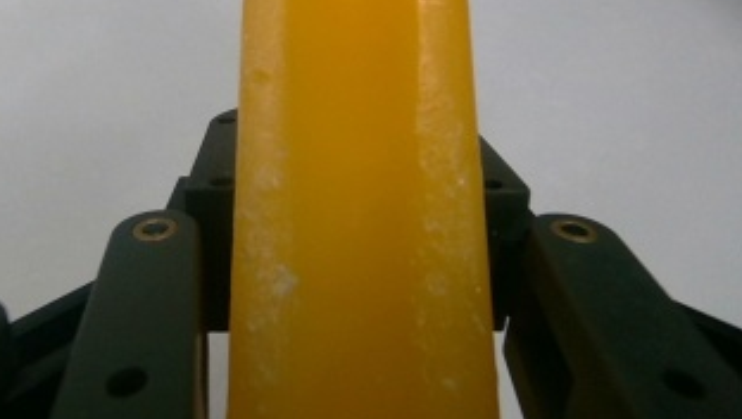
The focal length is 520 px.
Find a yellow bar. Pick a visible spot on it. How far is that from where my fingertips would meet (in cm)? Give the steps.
Where the fingertips would meet: pixel (325, 139), depth ≈ 10.8 cm
Yellow bar: pixel (362, 355), depth ≈ 6.7 cm
Forward = object depth − fingertip depth = 6.7 − 10.8 = -4.1 cm
Right of the fingertips ≈ 0.3 cm
Down from the fingertips ≈ 3.0 cm
Distance = √(forward² + right² + down²) = √((-4.1)² + 0.3² + 3.0²) = 5.1 cm
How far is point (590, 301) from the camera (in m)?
0.063
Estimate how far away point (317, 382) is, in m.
0.066
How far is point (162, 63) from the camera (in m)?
0.220
